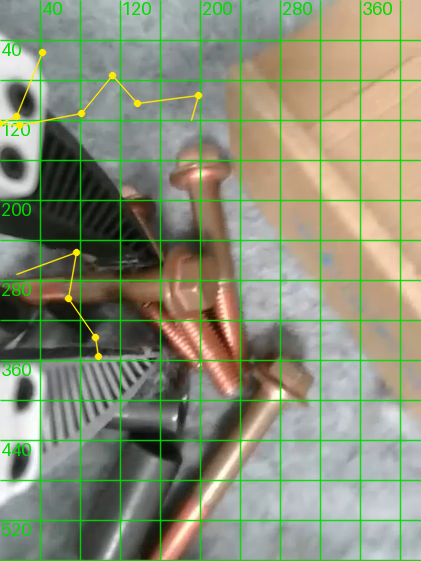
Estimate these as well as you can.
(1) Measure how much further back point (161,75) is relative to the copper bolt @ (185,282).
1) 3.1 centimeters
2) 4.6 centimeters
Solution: 2) 4.6 centimeters
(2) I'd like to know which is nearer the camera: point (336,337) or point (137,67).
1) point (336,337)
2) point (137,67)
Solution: 1) point (336,337)
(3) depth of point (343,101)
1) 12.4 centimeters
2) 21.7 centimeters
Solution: 1) 12.4 centimeters
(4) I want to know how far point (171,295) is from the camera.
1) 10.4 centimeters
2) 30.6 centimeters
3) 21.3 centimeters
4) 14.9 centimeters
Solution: 1) 10.4 centimeters
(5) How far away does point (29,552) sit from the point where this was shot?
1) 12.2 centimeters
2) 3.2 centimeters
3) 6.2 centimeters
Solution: 1) 12.2 centimeters
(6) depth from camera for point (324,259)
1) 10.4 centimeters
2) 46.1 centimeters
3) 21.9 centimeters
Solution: 1) 10.4 centimeters
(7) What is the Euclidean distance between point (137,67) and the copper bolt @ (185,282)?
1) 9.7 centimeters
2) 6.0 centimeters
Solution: 1) 9.7 centimeters
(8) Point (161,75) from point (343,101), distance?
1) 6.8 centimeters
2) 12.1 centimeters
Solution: 1) 6.8 centimeters
